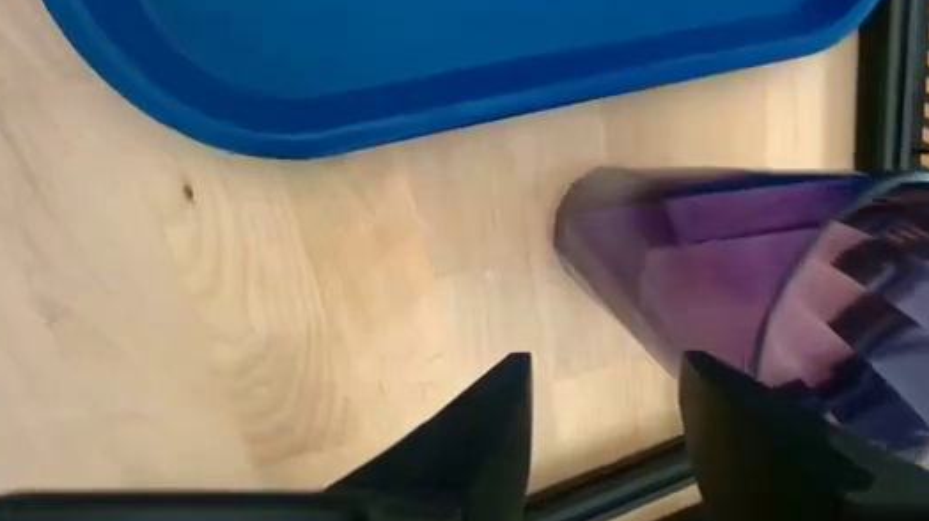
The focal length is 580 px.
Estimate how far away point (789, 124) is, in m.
0.292
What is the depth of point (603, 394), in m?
0.302
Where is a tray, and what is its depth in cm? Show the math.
Pixel: (304, 57)
Edge pixels: (82, 55), (798, 55)
Size in the image = 798 − 82 = 716 px
Physical size ≈ 26.4 cm
Distance from the camera = focal length × physical size ÷ size in the image = 580 × 26.4 ÷ 716 = 21.4 cm
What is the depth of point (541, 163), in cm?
25.2
